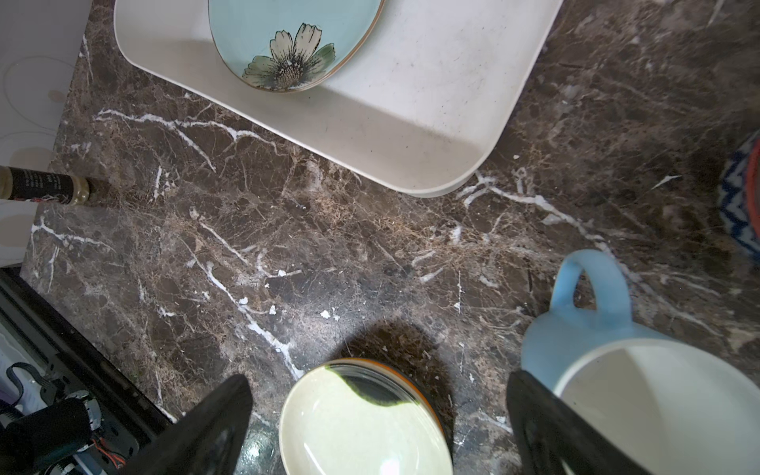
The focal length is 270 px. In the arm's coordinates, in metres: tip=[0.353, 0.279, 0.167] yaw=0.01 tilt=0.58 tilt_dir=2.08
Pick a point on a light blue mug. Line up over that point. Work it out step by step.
Light blue mug: pixel (547, 353)
Going straight down, the gripper lands at: (427, 301)
Gap right in the picture ~ 0.073 m
Gap up in the picture ~ -0.007 m
Picture right, in the arm's axes = (cos(yaw), sin(yaw)) = (cos(0.01), sin(0.01)) = (1.000, 0.010)
Picture up, in the arm's axes = (-sin(yaw), cos(yaw)) = (-0.010, 1.000)
Move = gap right * picture right + gap up * picture up = 0.073 * (1.000, 0.010) + (-0.007) * (-0.010, 1.000) = (0.073, -0.006) m
Goal = tip + move = (0.353, 0.279) + (0.073, -0.006) = (0.426, 0.273) m
Distance to move = sqrt(0.073**2 + (-0.006)**2) = 0.073 m
Lined up already (within 0.02 m)? 0.073 >= 0.02, so no
